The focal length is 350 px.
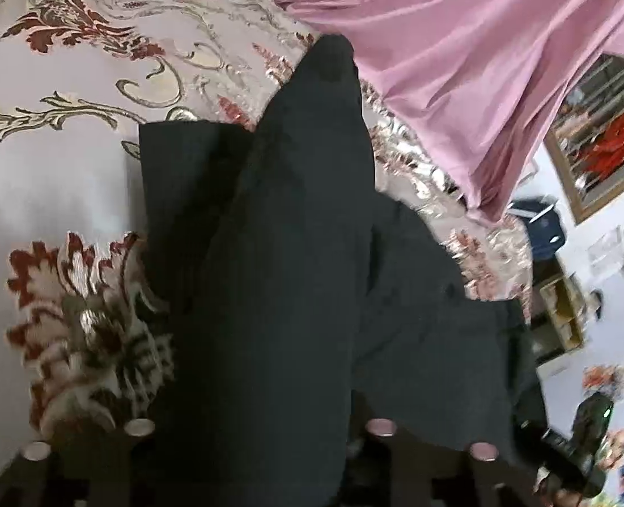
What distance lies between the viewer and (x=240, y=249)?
103mm

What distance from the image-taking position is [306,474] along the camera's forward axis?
7.4 centimetres

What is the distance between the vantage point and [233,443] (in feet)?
0.243

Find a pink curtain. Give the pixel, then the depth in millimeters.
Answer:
[492, 21], 867 millimeters

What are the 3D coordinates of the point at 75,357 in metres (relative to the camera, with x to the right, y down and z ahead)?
(-0.077, 0.034, 0.092)

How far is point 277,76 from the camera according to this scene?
36.5 cm

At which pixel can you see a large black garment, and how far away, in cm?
(281, 277), 10.1 cm

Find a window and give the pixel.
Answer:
[616, 135]

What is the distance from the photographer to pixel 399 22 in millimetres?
893

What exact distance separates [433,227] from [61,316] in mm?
574

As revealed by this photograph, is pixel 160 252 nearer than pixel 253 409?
No

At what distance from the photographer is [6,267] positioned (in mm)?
84

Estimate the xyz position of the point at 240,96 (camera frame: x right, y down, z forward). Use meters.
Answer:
(-0.055, -0.131, 0.265)

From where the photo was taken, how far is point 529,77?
38.04 inches

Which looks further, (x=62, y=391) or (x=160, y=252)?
(x=160, y=252)

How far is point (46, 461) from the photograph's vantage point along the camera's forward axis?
53 mm

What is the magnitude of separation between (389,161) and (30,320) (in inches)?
25.32

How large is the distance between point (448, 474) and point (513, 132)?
4.419ft

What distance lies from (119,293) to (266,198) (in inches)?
2.51

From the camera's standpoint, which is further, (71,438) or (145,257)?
(145,257)
